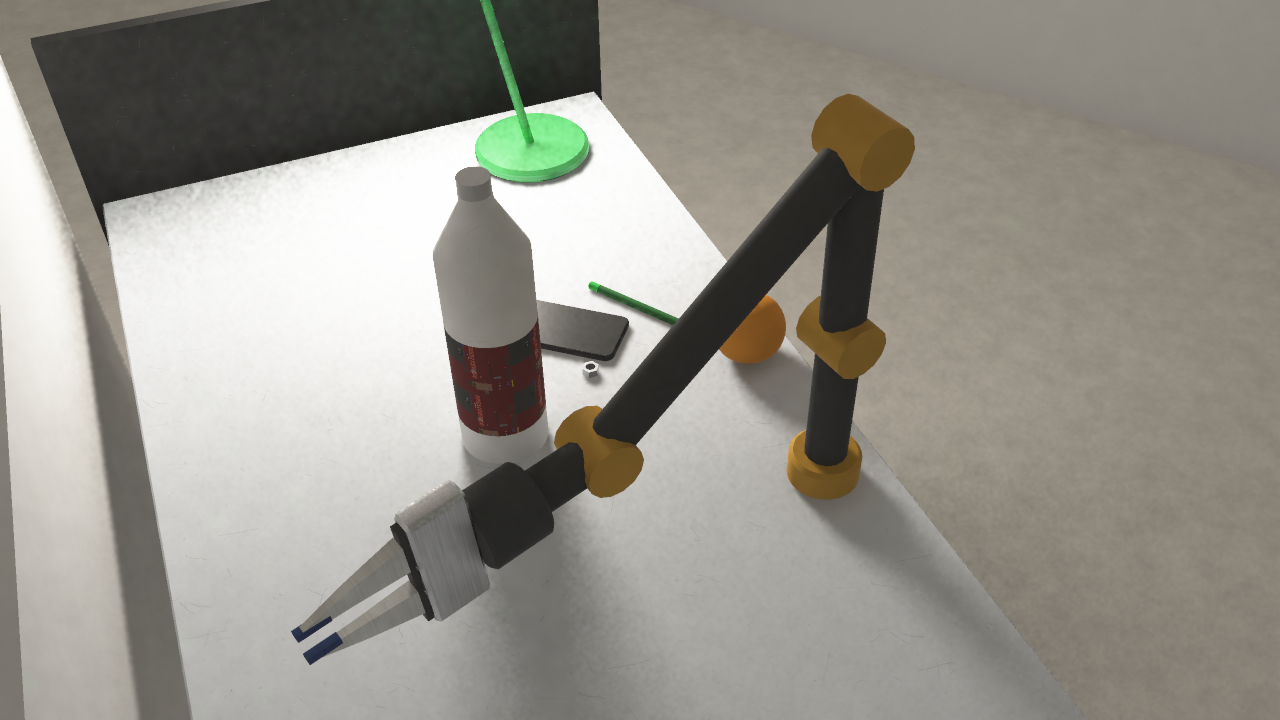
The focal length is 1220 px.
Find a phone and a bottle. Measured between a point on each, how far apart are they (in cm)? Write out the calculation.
Phone: pixel (580, 331), depth ≈ 134.0 cm
Bottle: pixel (491, 324), depth ≈ 108.4 cm
Gap across the image ≈ 6.7 cm
Depth gap = 134.0 − 108.4 = 25.6 cm
Distance = √(gap across the image² + depth gap²) = √(6.7² + 25.6²) = 26.5 cm
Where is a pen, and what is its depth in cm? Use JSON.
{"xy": [632, 303], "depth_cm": 137.5}
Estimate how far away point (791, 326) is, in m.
2.795
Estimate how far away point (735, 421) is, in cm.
124.6
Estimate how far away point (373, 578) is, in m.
0.915
